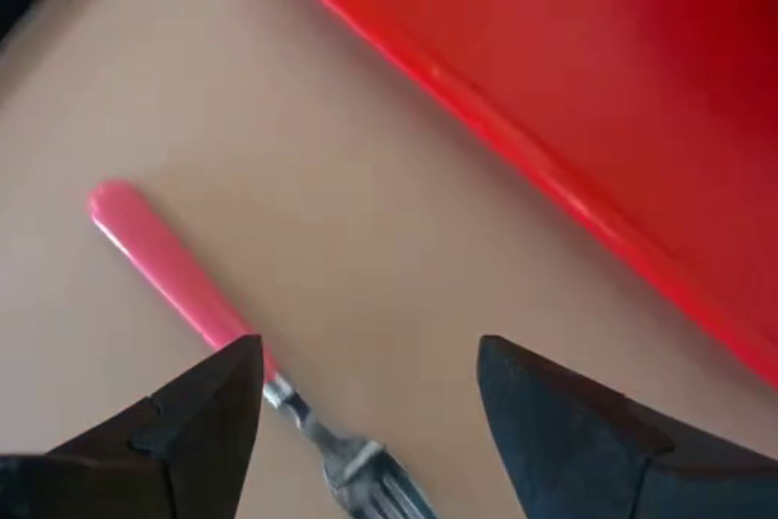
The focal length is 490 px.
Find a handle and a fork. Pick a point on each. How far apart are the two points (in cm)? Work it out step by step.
Handle: at (128, 220), depth ≈ 18.6 cm
Fork: at (375, 491), depth ≈ 18.1 cm
Gap in the image plane ≈ 13.8 cm
Depth gap = 18.6 - 18.1 = 0.5 cm
Total distance = √(gap in the image plane² + depth gap²) = √(13.8² + 0.5²) = 13.8 cm
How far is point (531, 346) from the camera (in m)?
0.192
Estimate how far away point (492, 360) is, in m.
0.096
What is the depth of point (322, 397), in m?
0.190
